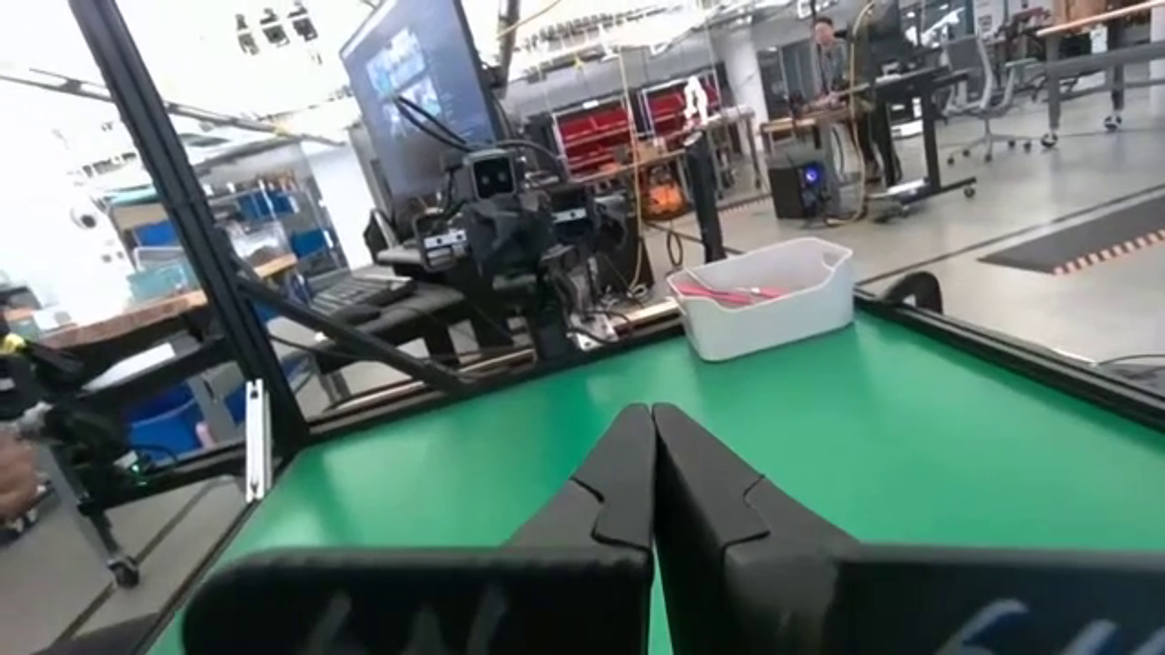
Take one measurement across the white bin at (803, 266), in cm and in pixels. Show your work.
True size ≈ 19.2 cm
Opposite edges: (683, 320), (853, 273)
Size in pixels = √((853 − 683)² + (320 − 273)²) = 176 px
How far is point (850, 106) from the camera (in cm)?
442.0
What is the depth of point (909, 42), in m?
4.36
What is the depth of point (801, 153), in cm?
468.9
